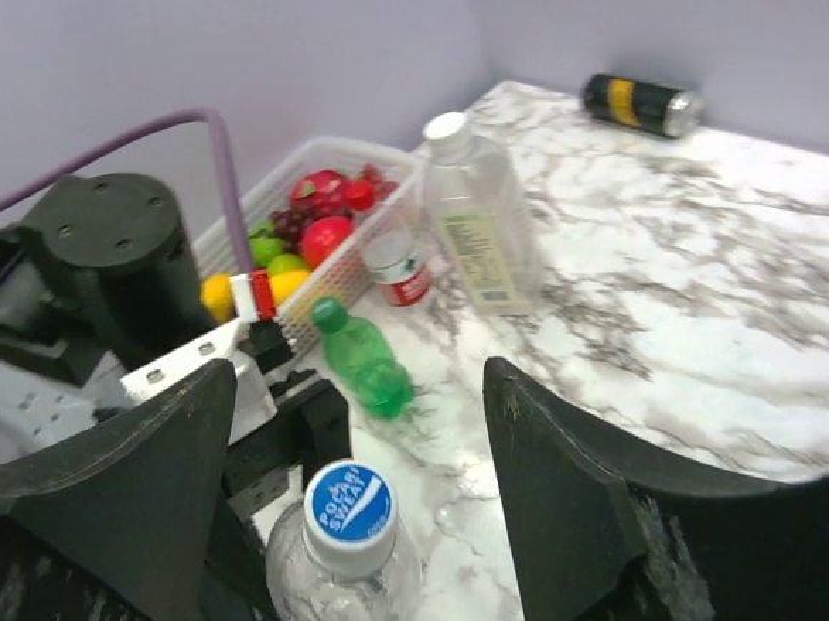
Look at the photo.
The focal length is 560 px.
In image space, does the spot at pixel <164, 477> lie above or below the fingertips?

below

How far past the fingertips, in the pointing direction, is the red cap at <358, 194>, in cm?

about 36.7 centimetres

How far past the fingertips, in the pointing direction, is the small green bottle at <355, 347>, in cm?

about 21.7 centimetres

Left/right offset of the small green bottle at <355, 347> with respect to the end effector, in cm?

left by 1.5 centimetres

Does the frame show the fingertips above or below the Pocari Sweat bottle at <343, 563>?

above

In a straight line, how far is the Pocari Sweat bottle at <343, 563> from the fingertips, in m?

about 0.067 metres

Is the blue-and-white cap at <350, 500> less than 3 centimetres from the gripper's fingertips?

no

